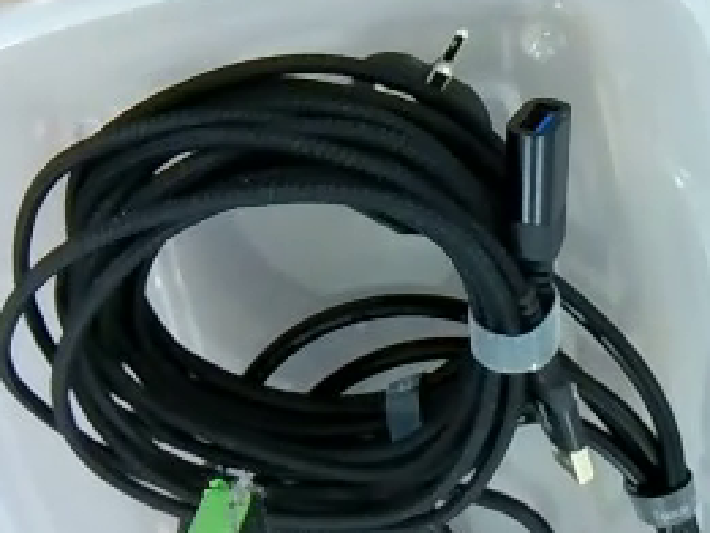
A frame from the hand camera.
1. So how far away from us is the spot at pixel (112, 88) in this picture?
27.3 centimetres.
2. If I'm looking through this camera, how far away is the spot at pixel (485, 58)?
26.7 centimetres.
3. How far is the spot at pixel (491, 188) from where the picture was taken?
22.3 centimetres.
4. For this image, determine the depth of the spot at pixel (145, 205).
21.8 centimetres.
